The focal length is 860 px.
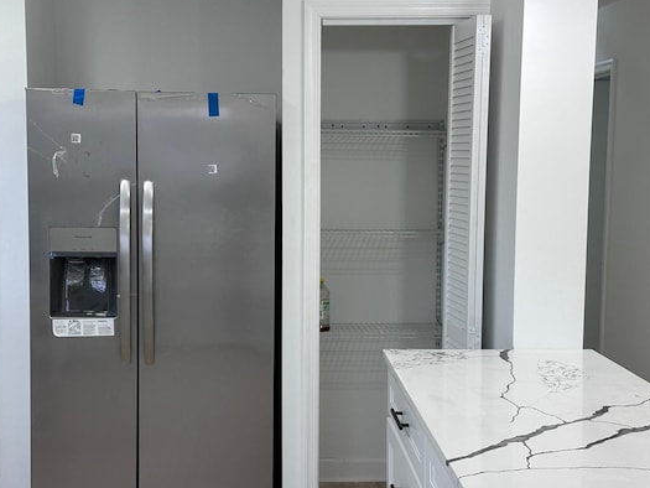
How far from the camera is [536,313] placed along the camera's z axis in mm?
2917

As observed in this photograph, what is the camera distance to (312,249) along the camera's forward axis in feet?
10.9

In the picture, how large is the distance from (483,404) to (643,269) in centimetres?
225

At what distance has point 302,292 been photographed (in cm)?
334

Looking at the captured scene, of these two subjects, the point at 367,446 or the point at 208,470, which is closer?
the point at 208,470

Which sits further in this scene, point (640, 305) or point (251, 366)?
point (640, 305)

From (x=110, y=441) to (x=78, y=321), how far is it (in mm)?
480

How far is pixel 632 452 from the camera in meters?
1.83

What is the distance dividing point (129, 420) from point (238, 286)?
656 millimetres

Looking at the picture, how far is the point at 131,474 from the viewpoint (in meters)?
3.26

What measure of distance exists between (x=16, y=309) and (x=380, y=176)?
1726 mm

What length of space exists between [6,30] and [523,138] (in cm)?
199

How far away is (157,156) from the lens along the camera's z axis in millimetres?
3177

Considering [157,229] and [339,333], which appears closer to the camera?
[157,229]

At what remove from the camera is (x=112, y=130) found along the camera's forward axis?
10.3ft

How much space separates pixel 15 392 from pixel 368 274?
1658 mm

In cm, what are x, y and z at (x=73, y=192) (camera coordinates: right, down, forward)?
(-93, -19, 315)

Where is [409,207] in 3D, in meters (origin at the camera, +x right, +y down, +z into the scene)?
(0.40, -0.17, 4.06)

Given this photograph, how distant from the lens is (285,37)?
3245mm

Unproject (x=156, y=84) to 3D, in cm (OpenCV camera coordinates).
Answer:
(-76, -71, 386)

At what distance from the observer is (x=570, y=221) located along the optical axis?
291 cm
